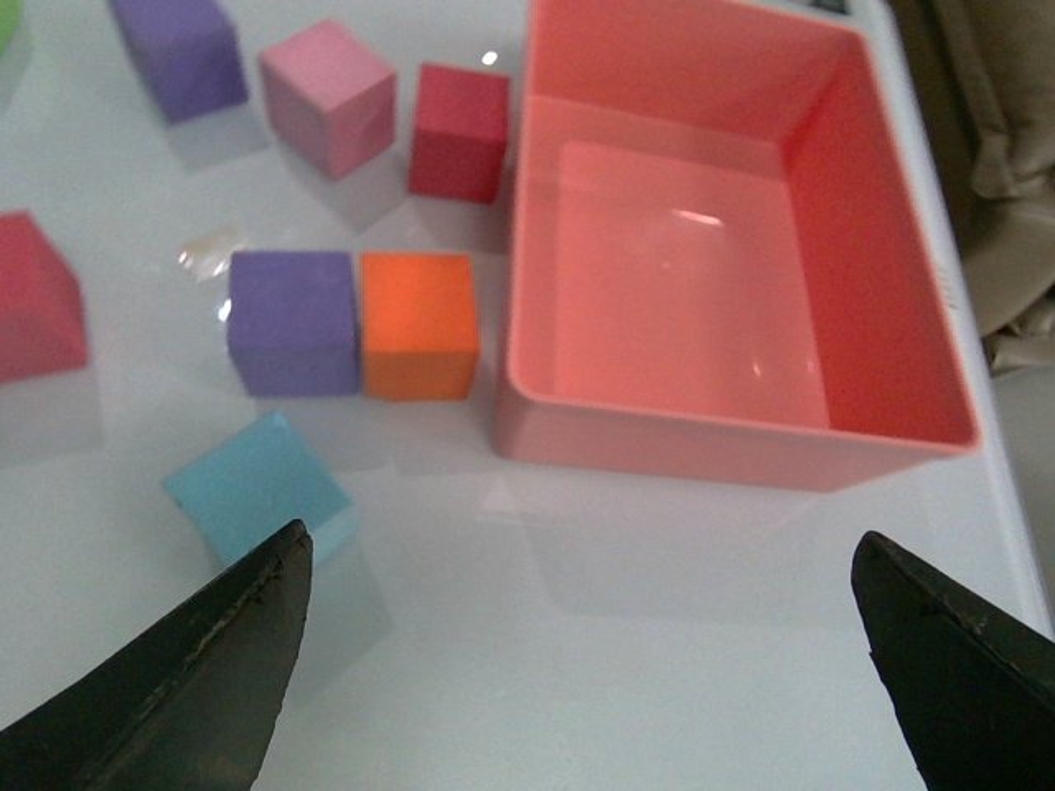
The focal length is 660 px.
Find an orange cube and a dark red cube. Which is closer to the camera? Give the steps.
Orange cube: at (421, 323), depth ≈ 32.6 cm
Dark red cube: at (459, 134), depth ≈ 39.1 cm
Compare the depths: 32.6 < 39.1
Answer: orange cube
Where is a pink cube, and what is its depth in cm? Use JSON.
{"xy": [327, 98], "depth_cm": 38.2}
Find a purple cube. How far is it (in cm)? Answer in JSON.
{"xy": [294, 322], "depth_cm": 30.7}
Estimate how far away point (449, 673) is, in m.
0.323
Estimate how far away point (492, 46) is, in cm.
52.2
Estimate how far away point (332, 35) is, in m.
0.404
